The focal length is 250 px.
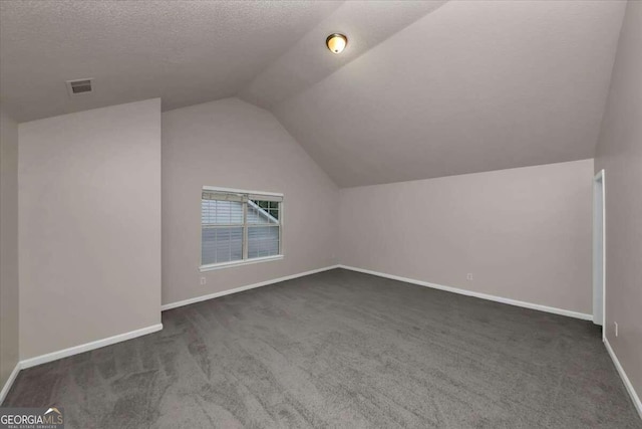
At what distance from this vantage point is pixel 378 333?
304 centimetres

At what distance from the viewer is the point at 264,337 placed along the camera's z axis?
293 centimetres

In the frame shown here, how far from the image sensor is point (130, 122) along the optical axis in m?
2.89

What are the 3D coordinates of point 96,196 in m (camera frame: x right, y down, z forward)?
(-2.36, -0.19, 2.67)

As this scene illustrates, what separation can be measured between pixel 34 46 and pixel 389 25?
269cm

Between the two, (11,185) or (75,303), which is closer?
(11,185)

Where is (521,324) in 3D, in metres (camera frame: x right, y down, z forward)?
(2.59, 1.42, 3.28)

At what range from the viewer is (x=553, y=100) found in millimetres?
2873

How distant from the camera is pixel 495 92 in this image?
9.75 ft

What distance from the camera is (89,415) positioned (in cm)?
177

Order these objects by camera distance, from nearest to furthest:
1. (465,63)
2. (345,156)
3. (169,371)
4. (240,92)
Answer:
(169,371) < (465,63) < (240,92) < (345,156)

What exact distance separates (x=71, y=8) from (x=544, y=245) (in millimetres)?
5448

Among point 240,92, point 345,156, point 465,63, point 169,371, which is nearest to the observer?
point 169,371

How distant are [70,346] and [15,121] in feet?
7.12

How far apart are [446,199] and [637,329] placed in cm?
321

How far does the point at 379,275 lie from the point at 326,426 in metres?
4.41

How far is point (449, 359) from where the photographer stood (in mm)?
2471

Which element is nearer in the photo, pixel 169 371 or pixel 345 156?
pixel 169 371

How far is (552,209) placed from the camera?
12.2 ft

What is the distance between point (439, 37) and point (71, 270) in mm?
4370

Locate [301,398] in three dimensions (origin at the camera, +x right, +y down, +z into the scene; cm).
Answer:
(-15, 140, 194)

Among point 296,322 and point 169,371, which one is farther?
point 296,322

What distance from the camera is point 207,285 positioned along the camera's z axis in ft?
13.9
